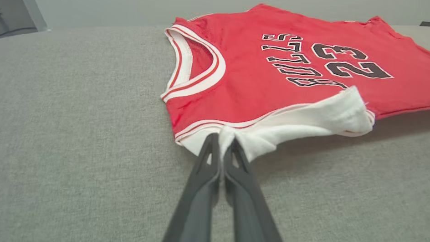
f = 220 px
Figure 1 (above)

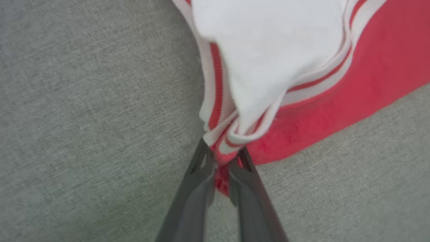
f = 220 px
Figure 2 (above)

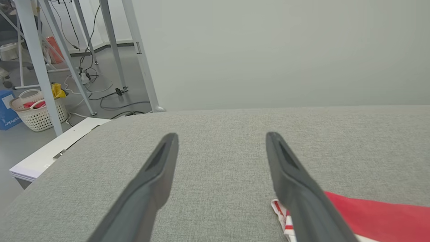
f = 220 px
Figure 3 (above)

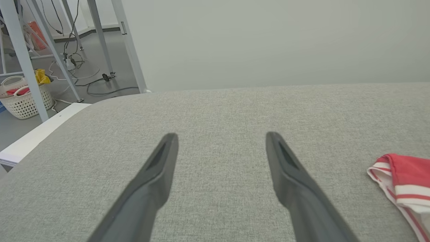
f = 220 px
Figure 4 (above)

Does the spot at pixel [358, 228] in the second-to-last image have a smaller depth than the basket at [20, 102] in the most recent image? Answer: yes
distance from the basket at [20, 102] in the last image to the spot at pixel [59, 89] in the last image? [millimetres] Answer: 352 mm
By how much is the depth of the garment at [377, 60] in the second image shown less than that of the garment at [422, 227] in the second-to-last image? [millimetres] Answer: 58 mm
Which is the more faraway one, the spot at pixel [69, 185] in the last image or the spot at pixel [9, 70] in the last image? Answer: the spot at pixel [9, 70] in the last image
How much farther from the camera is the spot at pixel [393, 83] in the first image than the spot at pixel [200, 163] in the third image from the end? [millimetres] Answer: 199 mm
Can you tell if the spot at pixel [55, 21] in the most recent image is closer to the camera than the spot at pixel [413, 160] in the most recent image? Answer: no
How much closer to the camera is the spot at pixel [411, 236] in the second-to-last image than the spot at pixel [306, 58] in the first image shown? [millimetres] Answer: 136 mm
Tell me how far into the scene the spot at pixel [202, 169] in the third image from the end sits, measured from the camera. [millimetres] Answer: 82 mm
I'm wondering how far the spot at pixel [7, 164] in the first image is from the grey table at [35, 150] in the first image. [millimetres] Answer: 24 mm
